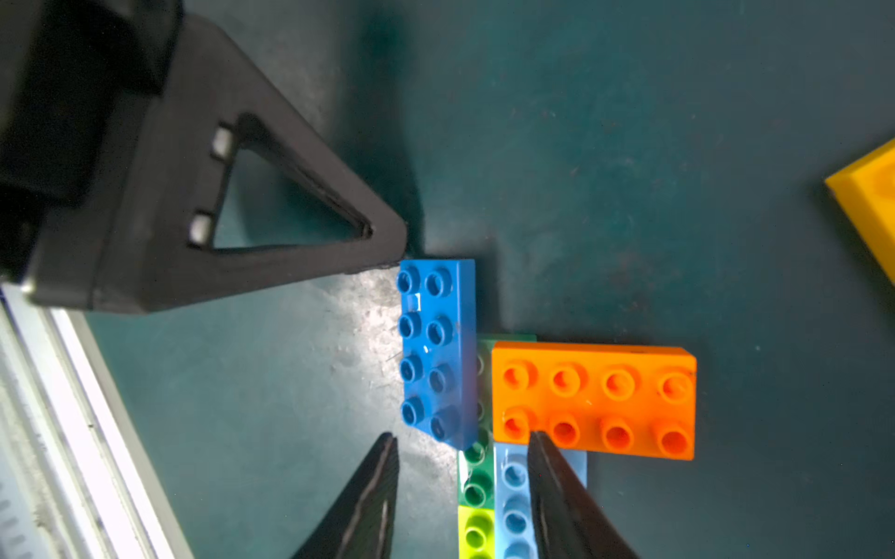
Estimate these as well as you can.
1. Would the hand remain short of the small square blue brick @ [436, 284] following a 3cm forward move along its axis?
yes
